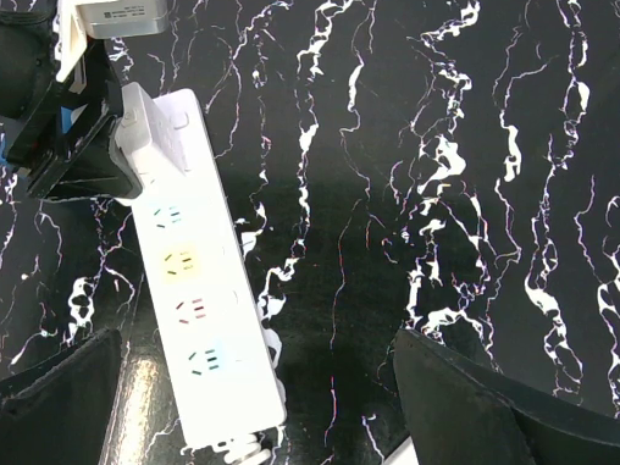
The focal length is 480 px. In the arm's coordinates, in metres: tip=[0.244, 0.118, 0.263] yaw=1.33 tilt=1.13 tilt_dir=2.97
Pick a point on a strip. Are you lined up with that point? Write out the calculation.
Strip: at (245, 398)
Spot straight below the gripper: (302, 380)
Error right in the picture ~ -0.042 m
Error up in the picture ~ -0.014 m
Picture right, in the arm's axes = (cos(yaw), sin(yaw)) = (cos(1.33), sin(1.33)) = (0.238, 0.971)
Picture up, in the arm's axes = (-sin(yaw), cos(yaw)) = (-0.971, 0.238)
Move = error right * picture right + error up * picture up = -0.042 * (0.238, 0.971) + (-0.014) * (-0.971, 0.238) = (0.004, -0.044) m
Goal = tip + move = (0.244, 0.118) + (0.004, -0.044) = (0.248, 0.074) m
Distance to move = sqrt(0.004**2 + (-0.044)**2) = 0.044 m
Lined up (within 0.02 m)? 0.044 >= 0.02, so no
